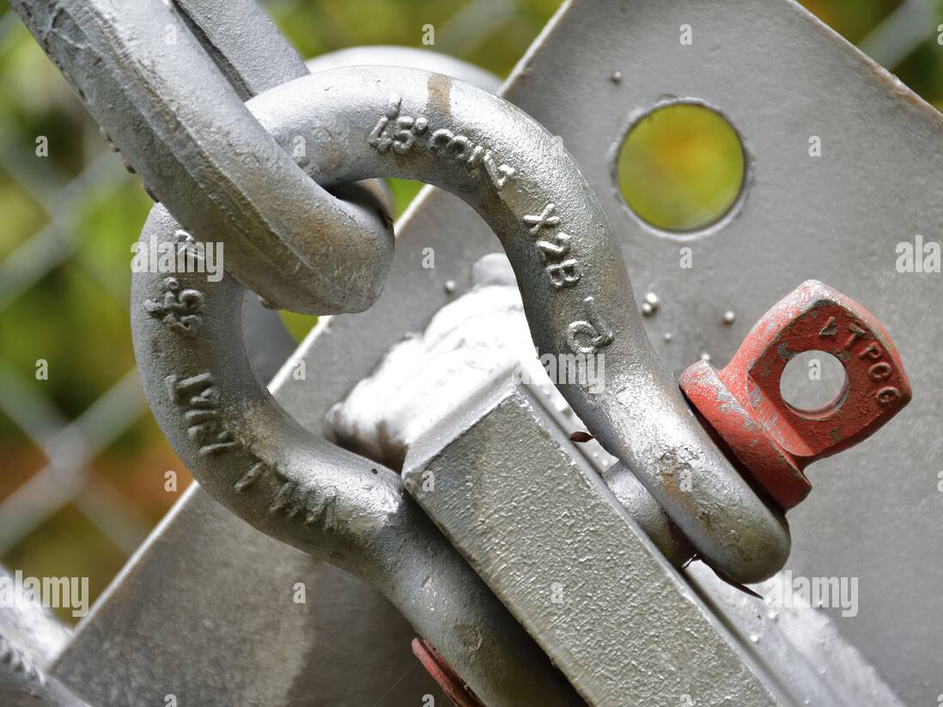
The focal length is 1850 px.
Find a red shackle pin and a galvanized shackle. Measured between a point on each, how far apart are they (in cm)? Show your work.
Red shackle pin: at (766, 407), depth ≈ 31.6 cm
Galvanized shackle: at (556, 313), depth ≈ 31.0 cm
Difference in the image plane ≈ 3.9 cm
Depth difference = 31.6 - 31.0 = 0.6 cm
Distance = √(difference in the image plane² + depth difference²) = √(3.9² + 0.6²) = 3.9 cm
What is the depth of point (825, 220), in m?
0.41
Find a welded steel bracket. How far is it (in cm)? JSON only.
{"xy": [587, 578], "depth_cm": 31.0}
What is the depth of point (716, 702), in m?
0.31
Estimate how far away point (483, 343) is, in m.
0.38
